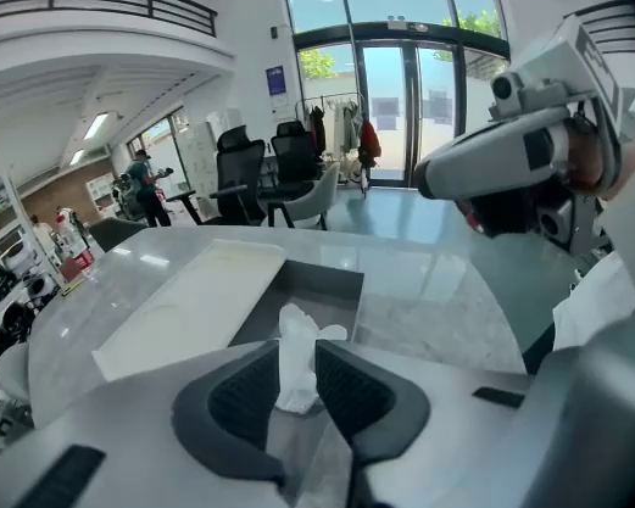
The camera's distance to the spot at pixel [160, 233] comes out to 554 millimeters.
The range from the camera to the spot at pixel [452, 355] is 184 millimeters.
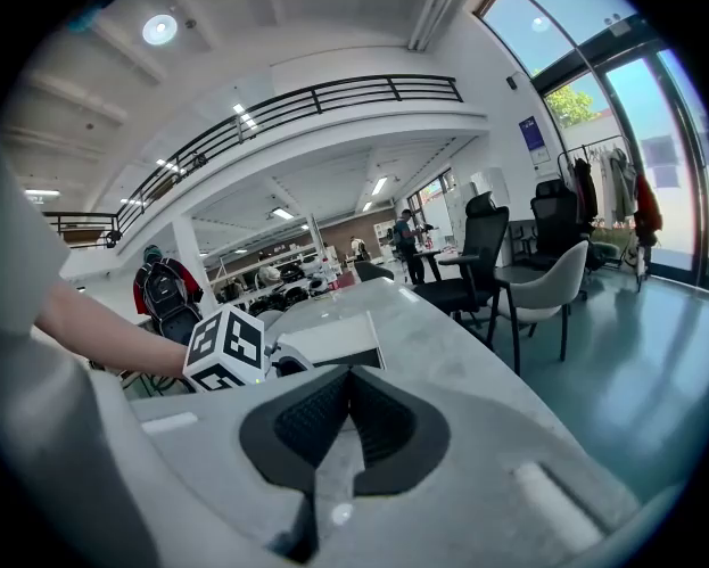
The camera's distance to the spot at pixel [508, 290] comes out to 662 millimeters.
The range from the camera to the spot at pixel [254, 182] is 2171 millimeters.
